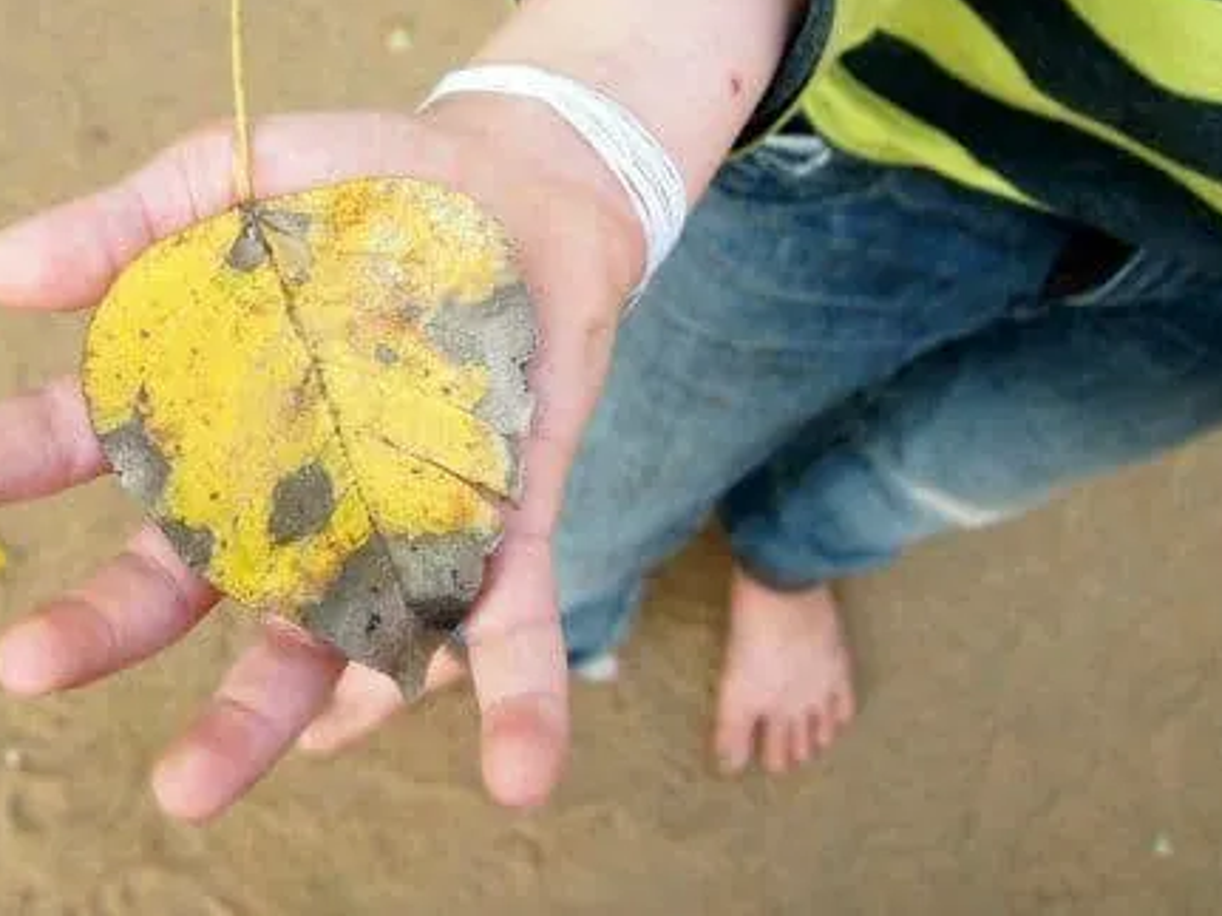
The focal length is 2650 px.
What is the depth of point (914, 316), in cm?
63.0
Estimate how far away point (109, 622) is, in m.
0.427
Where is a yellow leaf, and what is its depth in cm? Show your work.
Location: (327, 406)
Edges: (236, 38), (412, 690)
Span in pixels = √((412 − 236)² + (690 − 38)²) = 675 px
Real span ≈ 11.0 cm
Depth = focal length × real span / span in pixels = 2650 × 11.0 / 675 = 43.2 cm
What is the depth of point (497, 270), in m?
0.425
